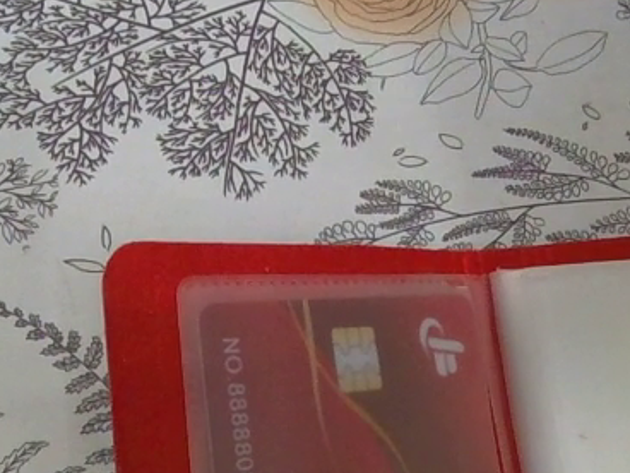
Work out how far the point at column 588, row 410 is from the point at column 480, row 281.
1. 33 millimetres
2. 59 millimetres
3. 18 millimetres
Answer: 1
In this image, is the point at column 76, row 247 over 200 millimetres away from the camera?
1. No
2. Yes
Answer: 1
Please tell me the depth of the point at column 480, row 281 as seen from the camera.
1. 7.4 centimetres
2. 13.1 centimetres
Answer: 2
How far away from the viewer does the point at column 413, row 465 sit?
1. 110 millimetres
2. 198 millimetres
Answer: 1
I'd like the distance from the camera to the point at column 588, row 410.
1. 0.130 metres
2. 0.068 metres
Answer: 1
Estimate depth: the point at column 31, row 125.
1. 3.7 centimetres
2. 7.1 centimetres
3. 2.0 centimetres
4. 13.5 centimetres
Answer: 4
